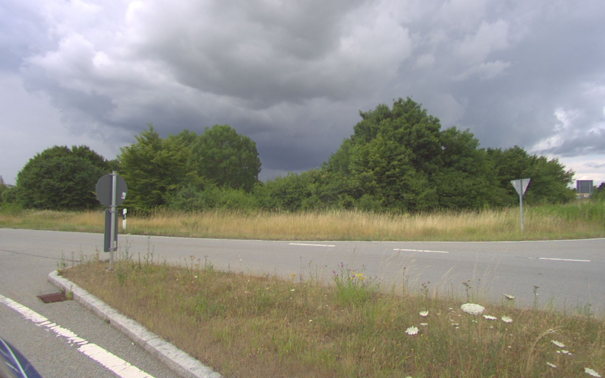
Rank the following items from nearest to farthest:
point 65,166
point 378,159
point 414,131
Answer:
point 378,159
point 414,131
point 65,166

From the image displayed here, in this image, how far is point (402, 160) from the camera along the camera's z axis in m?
27.2

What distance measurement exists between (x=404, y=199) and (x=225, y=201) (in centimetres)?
1290

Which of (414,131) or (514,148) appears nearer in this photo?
(414,131)

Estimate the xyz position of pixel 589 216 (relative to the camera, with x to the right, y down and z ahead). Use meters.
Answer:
(14.23, 1.31, 17.80)

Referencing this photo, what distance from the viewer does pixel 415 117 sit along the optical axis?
29643 millimetres

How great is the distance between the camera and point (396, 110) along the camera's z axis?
1181 inches

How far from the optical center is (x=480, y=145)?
28783 mm

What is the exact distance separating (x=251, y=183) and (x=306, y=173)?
510cm

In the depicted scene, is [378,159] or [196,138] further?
[196,138]

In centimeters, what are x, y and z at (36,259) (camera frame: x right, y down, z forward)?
(-613, 159, 788)

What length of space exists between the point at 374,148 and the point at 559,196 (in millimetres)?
19015

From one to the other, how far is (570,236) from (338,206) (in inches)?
554

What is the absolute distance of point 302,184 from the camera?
1027 inches

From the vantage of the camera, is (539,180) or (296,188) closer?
(296,188)

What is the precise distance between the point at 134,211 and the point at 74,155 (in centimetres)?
2809

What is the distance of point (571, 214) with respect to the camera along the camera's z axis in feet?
60.7

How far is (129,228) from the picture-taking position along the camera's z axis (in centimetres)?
1567

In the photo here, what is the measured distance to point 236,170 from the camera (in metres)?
30.1

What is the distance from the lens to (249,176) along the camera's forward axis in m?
31.0

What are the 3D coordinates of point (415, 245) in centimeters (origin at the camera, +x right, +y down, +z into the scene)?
(347, 168, 1087)

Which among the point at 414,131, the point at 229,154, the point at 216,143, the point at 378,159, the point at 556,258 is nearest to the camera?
the point at 556,258

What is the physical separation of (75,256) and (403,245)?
895cm
